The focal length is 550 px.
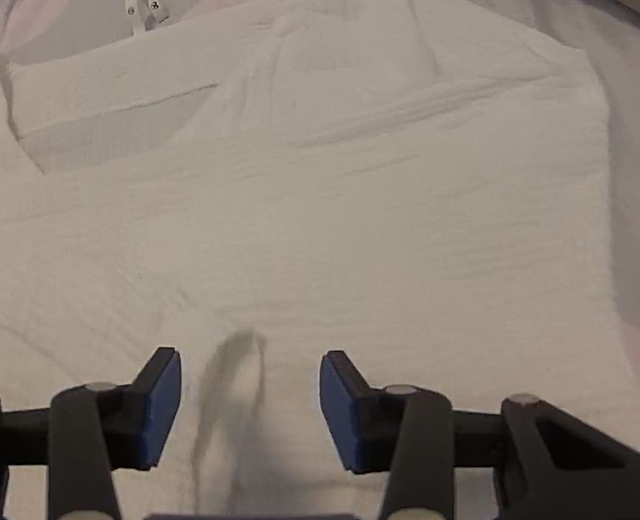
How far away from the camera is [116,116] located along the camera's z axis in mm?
293

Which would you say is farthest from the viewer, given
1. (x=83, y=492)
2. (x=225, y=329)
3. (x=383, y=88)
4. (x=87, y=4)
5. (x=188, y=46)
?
(x=87, y=4)

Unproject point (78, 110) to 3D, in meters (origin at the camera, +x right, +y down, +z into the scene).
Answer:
(-0.141, -0.088, 0.302)

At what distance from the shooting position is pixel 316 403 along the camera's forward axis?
0.210m

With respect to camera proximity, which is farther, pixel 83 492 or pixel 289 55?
pixel 289 55

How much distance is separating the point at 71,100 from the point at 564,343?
29.5cm

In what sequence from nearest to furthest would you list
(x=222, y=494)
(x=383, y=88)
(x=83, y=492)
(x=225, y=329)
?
1. (x=83, y=492)
2. (x=222, y=494)
3. (x=225, y=329)
4. (x=383, y=88)

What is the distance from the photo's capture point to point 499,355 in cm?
20.4

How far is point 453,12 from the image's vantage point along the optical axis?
10.73 inches

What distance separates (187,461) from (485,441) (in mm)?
148

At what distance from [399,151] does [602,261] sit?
10.2 centimetres

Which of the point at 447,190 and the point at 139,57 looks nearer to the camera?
the point at 447,190

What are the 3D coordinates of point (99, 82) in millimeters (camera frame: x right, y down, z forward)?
(-131, -107, 309)

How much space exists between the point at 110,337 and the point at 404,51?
7.80 inches

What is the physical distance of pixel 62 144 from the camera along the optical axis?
0.292 metres

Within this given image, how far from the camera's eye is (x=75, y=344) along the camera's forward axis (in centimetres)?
23.7

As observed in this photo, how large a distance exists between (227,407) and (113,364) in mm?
56

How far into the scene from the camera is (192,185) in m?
0.261

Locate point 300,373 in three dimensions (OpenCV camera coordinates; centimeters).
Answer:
(-0.7, 4.4, 21.6)

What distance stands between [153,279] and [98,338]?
37 millimetres

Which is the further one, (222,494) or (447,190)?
(447,190)

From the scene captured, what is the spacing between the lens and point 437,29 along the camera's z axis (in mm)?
271

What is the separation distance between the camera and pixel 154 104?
0.290m
